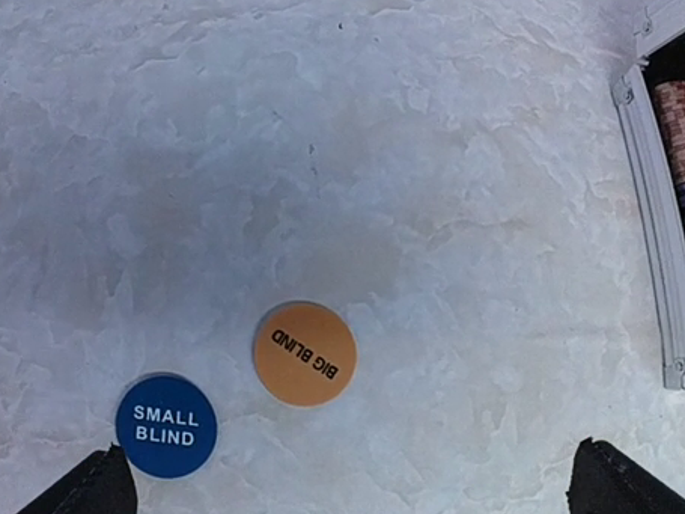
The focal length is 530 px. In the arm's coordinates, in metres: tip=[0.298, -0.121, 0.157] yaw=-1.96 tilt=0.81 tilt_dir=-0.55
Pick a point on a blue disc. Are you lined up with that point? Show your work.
Blue disc: pixel (166, 422)
Where the gripper would land if it went straight down: (297, 437)
Gap right in the image ≈ -0.062 m
Gap up in the image ≈ 0.005 m
Image right, in the arm's axes = (cos(yaw), sin(yaw)) = (cos(-1.96), sin(-1.96)) = (-0.379, -0.925)
Image up, in the arm's axes = (-sin(yaw), cos(yaw)) = (0.925, -0.379)
Move = gap right * image right + gap up * image up = -0.062 * (-0.379, -0.925) + 0.005 * (0.925, -0.379) = (0.028, 0.055) m
New position = tip + move = (0.298, -0.121) + (0.028, 0.055) = (0.326, -0.066) m
Distance to move = sqrt(0.028^2 + 0.055^2) = 0.062 m
Lined up (within 0.02 m)? 0.062 >= 0.02, so no
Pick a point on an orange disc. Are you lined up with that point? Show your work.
Orange disc: pixel (306, 354)
Where the gripper would land if it went straight down: (297, 437)
Gap right in the image ≈ 0.004 m
Gap up in the image ≈ 0.040 m
Image right, in the arm's axes = (cos(yaw), sin(yaw)) = (cos(-1.96), sin(-1.96)) = (-0.379, -0.925)
Image up, in the arm's axes = (-sin(yaw), cos(yaw)) = (0.925, -0.379)
Move = gap right * image right + gap up * image up = 0.004 * (-0.379, -0.925) + 0.040 * (0.925, -0.379) = (0.035, -0.019) m
New position = tip + move = (0.298, -0.121) + (0.035, -0.019) = (0.333, -0.140) m
Distance to move = sqrt(0.035^2 + (-0.019)^2) = 0.040 m
Lined up (within 0.02 m)? 0.040 >= 0.02, so no
